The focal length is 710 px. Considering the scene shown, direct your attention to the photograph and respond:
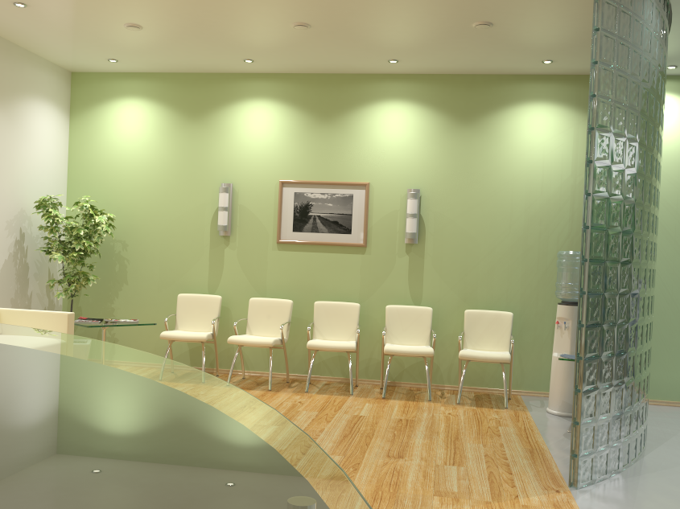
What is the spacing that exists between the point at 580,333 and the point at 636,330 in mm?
763

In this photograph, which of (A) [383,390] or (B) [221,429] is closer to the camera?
(B) [221,429]

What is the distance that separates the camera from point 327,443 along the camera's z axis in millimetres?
5136

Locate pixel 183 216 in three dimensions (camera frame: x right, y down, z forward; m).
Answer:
(-1.76, -0.42, 8.04)

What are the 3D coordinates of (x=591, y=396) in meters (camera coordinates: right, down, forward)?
(1.55, 0.88, 4.39)

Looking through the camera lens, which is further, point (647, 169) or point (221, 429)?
point (647, 169)

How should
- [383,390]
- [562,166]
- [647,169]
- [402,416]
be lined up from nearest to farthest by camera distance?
[647,169] → [402,416] → [383,390] → [562,166]

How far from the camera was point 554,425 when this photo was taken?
19.9 feet

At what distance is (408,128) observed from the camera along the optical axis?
766 cm

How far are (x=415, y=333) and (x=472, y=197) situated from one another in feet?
5.11

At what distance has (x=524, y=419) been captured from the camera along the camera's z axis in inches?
246

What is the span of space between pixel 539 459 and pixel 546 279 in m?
2.82

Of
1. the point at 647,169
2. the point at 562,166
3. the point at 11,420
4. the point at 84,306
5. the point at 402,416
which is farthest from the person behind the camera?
the point at 84,306

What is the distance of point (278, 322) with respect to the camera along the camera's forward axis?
7583mm

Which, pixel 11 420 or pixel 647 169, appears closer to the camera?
pixel 11 420

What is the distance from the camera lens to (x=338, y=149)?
306 inches

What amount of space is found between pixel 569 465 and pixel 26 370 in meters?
4.41

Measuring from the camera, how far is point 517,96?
749 cm

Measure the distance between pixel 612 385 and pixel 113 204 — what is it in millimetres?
5821

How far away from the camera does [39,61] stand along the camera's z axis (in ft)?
25.1

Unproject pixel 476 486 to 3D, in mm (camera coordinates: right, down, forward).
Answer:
(825, 1406, 4295)

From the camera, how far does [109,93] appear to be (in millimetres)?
8200

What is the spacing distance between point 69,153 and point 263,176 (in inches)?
91.5
